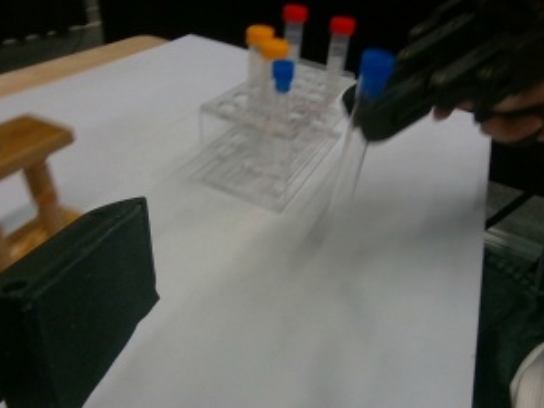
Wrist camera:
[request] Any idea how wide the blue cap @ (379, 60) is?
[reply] roughly 0.015 m
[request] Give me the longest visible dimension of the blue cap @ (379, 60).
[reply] Around 0.024 m, longest side.
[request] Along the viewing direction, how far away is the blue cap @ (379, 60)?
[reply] Close to 0.200 m.
